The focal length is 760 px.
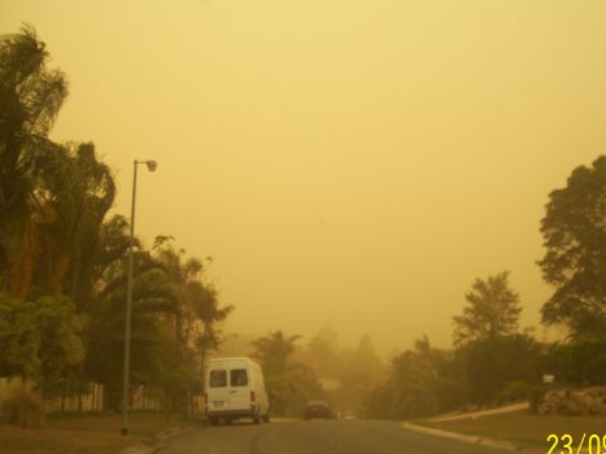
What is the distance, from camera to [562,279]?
4763 cm

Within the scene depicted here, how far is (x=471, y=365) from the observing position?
160 ft

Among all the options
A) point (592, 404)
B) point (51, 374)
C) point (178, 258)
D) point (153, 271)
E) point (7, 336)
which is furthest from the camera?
point (178, 258)

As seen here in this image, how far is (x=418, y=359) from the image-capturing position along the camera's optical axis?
67.4 meters

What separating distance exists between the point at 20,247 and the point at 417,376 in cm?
4598

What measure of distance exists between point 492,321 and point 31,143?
149 ft

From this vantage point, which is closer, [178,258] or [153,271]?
[153,271]

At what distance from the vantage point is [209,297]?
46476mm

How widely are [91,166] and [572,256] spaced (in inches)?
1250

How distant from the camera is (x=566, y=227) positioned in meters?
47.4

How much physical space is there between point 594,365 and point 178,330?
22181 millimetres

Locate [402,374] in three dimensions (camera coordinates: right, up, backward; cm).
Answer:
(906, -1335, -6833)

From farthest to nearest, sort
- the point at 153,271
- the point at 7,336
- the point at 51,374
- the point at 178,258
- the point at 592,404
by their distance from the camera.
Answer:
the point at 178,258
the point at 153,271
the point at 592,404
the point at 51,374
the point at 7,336

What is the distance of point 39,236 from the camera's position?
25611 mm

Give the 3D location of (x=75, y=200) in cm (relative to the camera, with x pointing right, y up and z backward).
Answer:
(-730, 86, -2472)

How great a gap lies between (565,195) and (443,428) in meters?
23.8

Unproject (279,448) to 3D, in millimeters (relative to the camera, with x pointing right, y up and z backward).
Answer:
(-594, -5662, -19427)

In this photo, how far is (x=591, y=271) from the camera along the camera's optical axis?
45647 mm

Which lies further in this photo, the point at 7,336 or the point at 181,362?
the point at 181,362

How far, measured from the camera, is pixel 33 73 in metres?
23.6

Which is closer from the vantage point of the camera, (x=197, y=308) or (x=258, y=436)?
(x=258, y=436)

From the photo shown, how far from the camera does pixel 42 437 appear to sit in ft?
61.2

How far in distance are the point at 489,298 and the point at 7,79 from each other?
46752mm
